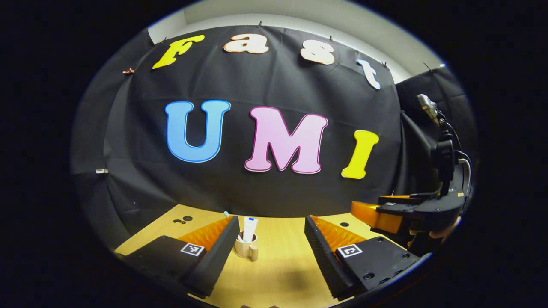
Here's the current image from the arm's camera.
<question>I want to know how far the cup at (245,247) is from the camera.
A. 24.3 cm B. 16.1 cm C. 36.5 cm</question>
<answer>C</answer>
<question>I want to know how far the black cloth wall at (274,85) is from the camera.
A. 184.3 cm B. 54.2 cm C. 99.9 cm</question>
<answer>B</answer>
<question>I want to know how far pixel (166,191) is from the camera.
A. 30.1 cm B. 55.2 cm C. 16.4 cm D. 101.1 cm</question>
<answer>B</answer>
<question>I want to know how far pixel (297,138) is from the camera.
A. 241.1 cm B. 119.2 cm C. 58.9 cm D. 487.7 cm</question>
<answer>C</answer>
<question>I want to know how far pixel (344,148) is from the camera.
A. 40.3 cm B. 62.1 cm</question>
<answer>B</answer>
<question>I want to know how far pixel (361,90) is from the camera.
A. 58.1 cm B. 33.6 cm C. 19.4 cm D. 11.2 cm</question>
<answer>A</answer>
